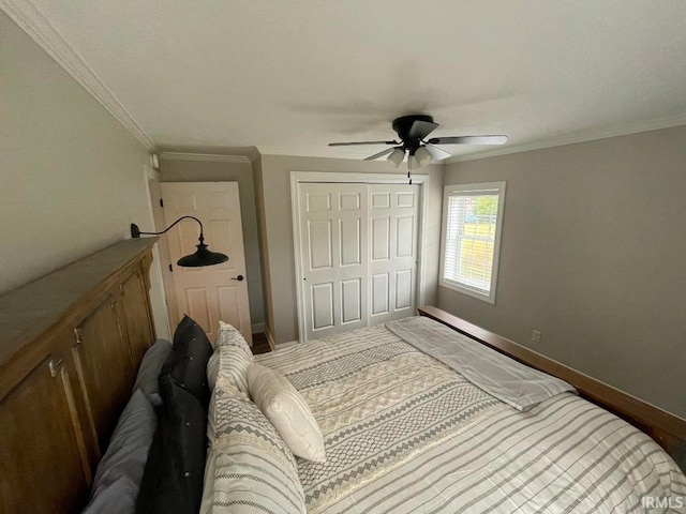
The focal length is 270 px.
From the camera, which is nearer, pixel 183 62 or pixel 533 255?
pixel 183 62

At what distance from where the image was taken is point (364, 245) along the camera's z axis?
11.5ft

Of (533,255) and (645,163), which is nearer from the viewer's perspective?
(645,163)

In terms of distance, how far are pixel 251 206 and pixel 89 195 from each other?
2.32 metres

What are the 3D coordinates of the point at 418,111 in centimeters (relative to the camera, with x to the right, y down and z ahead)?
(51, -97, 180)

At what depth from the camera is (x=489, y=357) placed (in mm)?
1861

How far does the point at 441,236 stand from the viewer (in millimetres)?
3910

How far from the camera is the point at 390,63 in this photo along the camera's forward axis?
1186mm

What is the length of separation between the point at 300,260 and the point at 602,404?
2.67 m

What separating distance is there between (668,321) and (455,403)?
194 cm

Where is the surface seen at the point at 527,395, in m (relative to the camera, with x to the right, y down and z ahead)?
(1.02, 0.76, 1.48)

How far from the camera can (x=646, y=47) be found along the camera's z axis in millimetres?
1080

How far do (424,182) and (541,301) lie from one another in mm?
1958

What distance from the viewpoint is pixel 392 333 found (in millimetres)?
2285

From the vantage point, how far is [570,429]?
1288 millimetres

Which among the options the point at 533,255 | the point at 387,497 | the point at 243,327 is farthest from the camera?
the point at 243,327

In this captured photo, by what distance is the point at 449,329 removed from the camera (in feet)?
7.41

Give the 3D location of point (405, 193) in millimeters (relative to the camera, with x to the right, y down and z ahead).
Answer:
(846, -860, 3631)

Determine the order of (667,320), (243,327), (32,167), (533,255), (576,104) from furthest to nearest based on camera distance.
(243,327), (533,255), (667,320), (576,104), (32,167)

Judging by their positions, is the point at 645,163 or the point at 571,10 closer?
the point at 571,10

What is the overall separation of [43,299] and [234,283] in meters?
2.87

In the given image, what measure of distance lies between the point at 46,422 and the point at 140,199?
1959 mm

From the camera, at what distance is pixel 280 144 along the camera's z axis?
2609 mm
